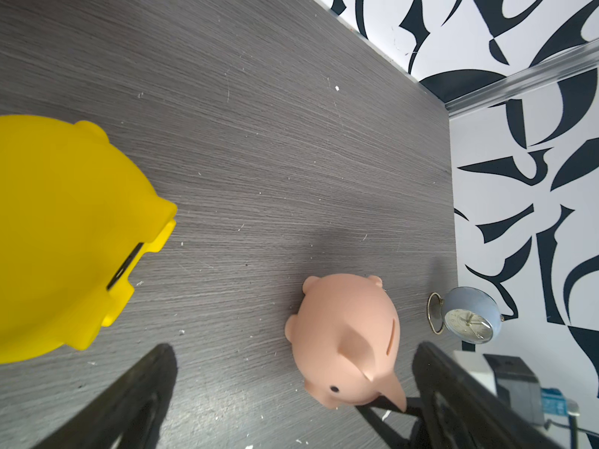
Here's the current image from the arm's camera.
measured depth of the surface at (398, 285) (mm) ... 437
distance from camera to the surface at (425, 298) (mm) ... 492
closest between the surface at (364, 155) and the surface at (425, 78) ... surface at (364, 155)
the surface at (530, 228) depth from viewpoint (mm) ... 558
the surface at (157, 77) distance from the surface at (530, 228) (mm) ... 722
range to the surface at (157, 77) (mm) ... 218
the surface at (240, 83) camera depth (mm) ... 272
